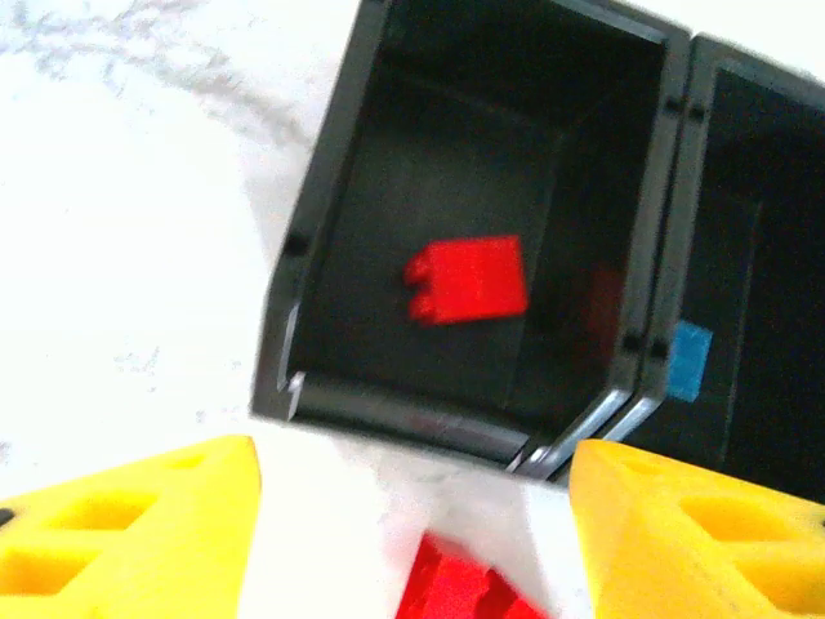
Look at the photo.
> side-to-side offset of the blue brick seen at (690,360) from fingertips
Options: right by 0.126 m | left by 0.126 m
right by 0.126 m
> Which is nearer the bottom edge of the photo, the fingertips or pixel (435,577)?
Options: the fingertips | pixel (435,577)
pixel (435,577)
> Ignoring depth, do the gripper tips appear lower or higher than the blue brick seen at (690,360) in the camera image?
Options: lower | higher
lower
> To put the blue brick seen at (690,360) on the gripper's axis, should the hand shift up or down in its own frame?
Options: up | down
down
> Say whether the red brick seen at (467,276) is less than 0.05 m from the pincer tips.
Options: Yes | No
No
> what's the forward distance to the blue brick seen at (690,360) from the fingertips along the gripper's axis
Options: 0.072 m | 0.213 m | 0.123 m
0.123 m
